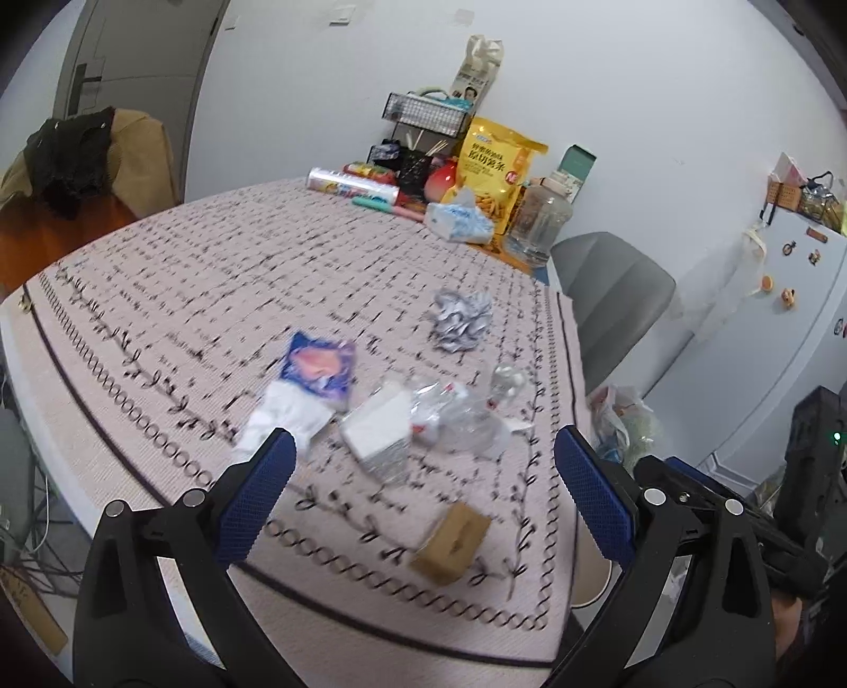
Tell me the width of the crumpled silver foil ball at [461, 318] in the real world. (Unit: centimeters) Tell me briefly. Best guess: 6.4 cm.
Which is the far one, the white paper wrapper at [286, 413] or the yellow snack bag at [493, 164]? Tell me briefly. My answer is the yellow snack bag.
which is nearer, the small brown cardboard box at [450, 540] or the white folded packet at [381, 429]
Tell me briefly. The small brown cardboard box.
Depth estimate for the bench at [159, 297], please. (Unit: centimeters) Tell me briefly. About 25.0 cm.
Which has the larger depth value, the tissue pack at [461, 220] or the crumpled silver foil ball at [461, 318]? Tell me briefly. the tissue pack
